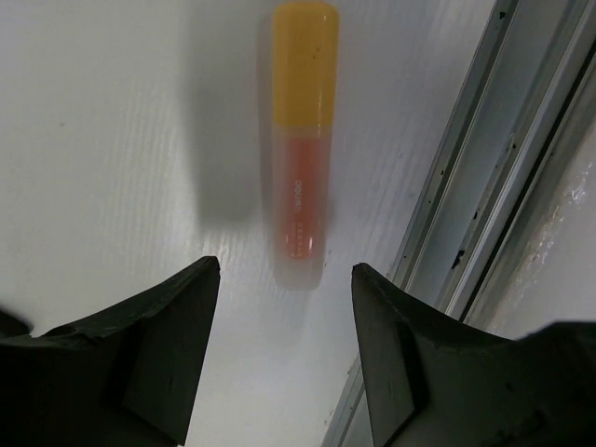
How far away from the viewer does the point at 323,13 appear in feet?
0.40

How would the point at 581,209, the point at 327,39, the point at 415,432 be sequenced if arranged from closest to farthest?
the point at 415,432 → the point at 327,39 → the point at 581,209

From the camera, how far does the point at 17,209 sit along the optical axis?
164 millimetres

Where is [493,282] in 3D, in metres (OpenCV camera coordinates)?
(0.103, 0.030, 0.192)

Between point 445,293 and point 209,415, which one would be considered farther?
point 209,415

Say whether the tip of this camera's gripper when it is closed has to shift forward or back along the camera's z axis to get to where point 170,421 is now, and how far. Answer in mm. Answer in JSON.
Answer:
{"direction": "back", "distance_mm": 53}

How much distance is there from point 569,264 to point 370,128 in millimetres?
125

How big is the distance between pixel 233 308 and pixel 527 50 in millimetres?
177

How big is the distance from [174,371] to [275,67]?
0.11 meters

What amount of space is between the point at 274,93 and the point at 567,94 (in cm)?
12.8

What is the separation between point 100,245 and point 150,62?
0.286 ft

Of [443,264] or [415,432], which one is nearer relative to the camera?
[415,432]

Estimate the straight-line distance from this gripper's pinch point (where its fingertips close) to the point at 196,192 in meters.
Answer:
0.05

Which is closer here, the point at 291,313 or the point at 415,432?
the point at 415,432

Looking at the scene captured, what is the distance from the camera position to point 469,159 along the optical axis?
0.17 meters

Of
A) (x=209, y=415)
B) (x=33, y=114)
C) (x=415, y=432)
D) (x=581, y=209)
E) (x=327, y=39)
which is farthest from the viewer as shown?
(x=209, y=415)

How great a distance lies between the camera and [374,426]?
0.10 m

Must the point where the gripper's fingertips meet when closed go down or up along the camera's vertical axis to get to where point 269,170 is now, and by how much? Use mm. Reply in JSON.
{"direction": "up", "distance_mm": 41}

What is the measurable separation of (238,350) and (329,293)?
0.06 m

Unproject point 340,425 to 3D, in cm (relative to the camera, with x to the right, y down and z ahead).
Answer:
(2.7, 12.7, 23.2)

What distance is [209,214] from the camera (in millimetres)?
169

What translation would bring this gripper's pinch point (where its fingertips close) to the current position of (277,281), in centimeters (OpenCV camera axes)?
(-0.4, 1.1, 3.6)

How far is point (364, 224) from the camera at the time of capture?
174 mm

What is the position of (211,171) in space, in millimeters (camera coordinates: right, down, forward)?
(-38, -24, 160)

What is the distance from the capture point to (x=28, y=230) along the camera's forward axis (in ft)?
0.55

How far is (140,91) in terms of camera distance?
0.478ft

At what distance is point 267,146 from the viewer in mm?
156
